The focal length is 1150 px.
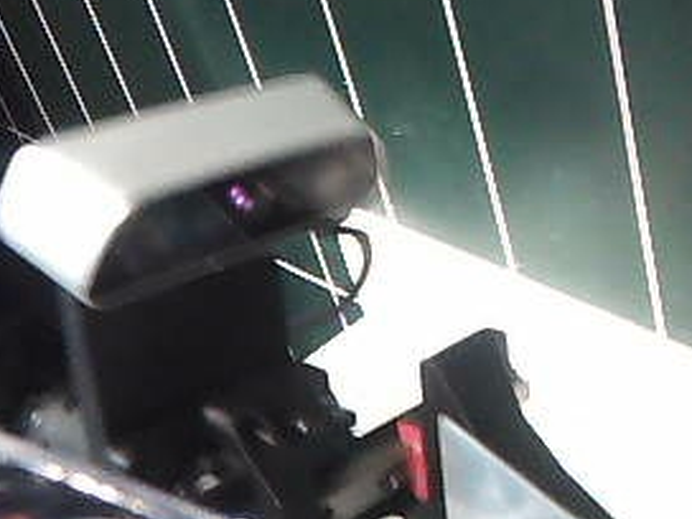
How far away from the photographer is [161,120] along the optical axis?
22.7 centimetres

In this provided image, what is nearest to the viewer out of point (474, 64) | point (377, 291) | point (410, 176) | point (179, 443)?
point (179, 443)

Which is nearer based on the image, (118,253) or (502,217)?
(118,253)

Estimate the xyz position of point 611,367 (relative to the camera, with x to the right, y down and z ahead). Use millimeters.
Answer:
(100, 41, 428)

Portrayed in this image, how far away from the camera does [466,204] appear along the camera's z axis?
0.464 m

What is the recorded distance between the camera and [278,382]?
28.4 centimetres

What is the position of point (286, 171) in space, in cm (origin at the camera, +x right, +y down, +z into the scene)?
(-1.2, -1.7, 23.3)

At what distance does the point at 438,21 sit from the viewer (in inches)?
16.23

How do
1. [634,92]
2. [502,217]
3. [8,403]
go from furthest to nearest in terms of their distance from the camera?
[502,217] > [634,92] > [8,403]

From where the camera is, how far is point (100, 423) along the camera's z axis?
26.1cm

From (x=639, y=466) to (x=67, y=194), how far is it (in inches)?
11.04

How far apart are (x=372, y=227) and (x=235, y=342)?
27.1 centimetres

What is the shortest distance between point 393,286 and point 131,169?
329 mm

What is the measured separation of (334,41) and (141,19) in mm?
172

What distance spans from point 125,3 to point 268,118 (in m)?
0.409

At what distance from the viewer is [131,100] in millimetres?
682

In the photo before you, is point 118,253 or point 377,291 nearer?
point 118,253

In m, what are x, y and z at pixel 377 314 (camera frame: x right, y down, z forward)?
(0.015, 0.027, 0.563)

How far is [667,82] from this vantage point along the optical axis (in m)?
0.336

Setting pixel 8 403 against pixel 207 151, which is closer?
pixel 207 151

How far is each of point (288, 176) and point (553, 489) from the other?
0.087 meters

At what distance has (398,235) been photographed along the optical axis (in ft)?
1.710

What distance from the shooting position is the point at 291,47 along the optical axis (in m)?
0.507
